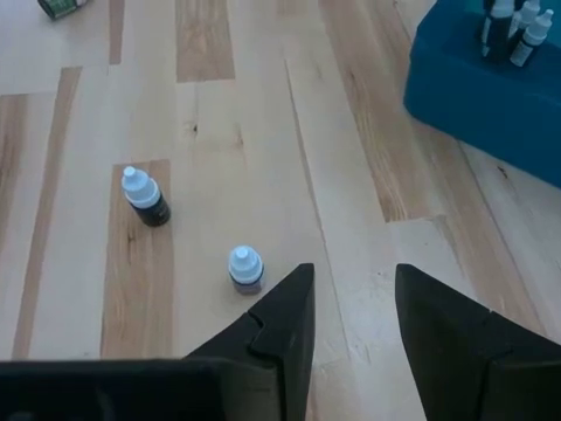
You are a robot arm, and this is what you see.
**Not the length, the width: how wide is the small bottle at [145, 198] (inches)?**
0.7 inches

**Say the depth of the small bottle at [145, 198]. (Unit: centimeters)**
21.2 centimeters

